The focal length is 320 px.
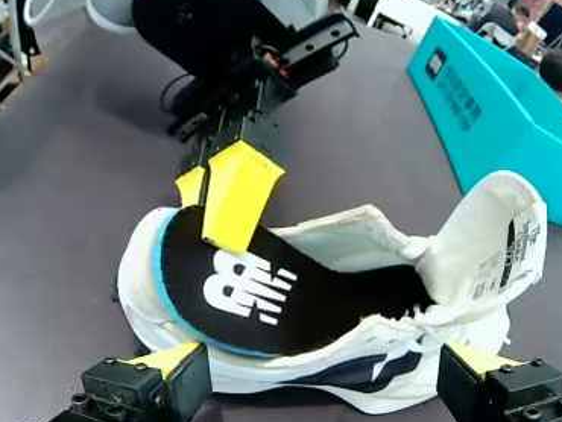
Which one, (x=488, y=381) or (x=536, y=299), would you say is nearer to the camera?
(x=488, y=381)

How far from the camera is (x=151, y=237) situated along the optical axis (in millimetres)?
119

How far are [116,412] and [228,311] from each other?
0.233ft

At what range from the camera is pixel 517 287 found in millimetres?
89

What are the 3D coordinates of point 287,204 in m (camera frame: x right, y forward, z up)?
(0.006, 0.299, 0.006)

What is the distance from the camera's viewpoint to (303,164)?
1.104ft

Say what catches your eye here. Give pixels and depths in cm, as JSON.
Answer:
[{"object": "black insole", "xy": [236, 290], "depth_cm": 13.1}]

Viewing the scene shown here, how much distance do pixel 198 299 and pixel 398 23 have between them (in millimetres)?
1598

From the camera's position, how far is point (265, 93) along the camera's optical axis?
0.462ft

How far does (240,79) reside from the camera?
153mm

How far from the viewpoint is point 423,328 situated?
139 millimetres

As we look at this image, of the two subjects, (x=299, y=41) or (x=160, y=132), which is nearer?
(x=299, y=41)

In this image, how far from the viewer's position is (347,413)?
0.635ft

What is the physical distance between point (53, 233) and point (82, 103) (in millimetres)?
187

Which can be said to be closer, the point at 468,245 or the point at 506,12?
the point at 468,245

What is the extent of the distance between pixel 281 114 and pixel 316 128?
0.046m

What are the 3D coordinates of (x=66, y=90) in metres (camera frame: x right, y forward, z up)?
(-0.296, 0.340, 0.165)

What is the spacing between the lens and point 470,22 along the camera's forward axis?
3151mm
